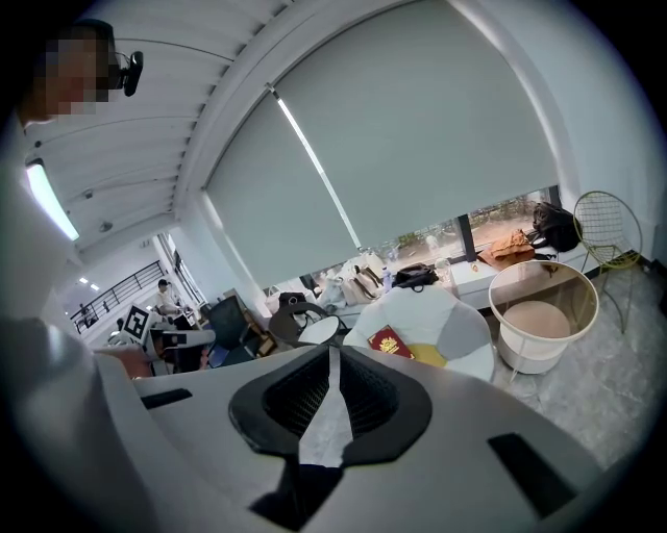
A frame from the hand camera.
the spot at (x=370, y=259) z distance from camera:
1.62 m.
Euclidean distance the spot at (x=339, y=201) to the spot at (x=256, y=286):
1.80 m.
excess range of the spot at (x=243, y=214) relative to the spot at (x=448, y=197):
0.83 m.
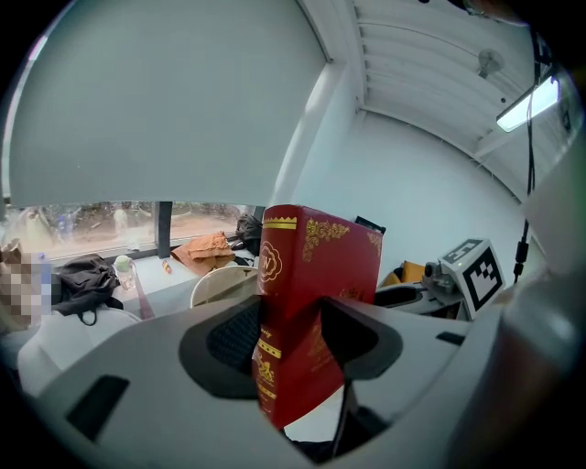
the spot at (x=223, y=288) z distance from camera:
0.85 m.
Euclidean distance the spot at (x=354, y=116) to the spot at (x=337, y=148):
0.80 m.
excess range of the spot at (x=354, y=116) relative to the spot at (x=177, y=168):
1.24 m.
